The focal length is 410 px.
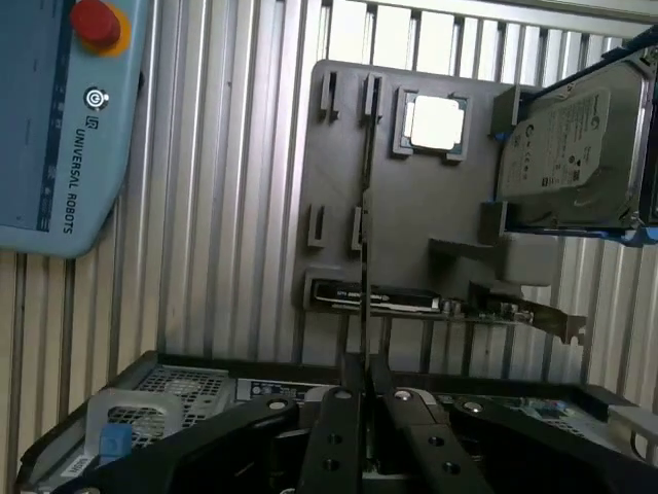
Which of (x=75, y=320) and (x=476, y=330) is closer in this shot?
(x=75, y=320)

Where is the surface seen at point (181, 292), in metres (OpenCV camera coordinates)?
(-0.127, 0.035, 0.349)

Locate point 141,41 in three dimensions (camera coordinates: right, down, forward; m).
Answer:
(-0.142, -0.159, 0.304)

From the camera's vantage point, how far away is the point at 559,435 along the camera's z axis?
0.286 feet

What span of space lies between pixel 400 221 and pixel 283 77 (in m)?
0.16

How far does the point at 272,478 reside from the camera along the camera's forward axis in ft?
0.33

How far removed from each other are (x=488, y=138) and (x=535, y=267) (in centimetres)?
17.5

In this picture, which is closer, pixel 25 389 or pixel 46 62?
pixel 46 62

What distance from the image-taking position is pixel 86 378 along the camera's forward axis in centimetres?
34.5

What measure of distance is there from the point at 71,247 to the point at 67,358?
0.347ft

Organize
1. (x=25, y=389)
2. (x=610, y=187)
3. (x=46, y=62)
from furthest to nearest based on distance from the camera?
(x=25, y=389)
(x=46, y=62)
(x=610, y=187)

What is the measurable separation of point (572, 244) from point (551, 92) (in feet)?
0.52

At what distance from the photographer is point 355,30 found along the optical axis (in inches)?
13.82

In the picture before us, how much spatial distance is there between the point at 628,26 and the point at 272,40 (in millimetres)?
327

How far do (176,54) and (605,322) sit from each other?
1.528ft

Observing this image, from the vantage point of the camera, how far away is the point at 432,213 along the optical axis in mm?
358

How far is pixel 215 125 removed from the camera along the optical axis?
346 mm

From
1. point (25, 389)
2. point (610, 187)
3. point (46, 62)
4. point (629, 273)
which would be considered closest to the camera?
point (610, 187)

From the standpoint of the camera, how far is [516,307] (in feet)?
0.99

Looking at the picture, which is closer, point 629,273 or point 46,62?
point 46,62

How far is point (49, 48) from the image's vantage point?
29.5 cm

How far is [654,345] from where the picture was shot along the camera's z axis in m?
0.39

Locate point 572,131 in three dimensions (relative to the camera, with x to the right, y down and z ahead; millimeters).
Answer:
(161, -80, 265)
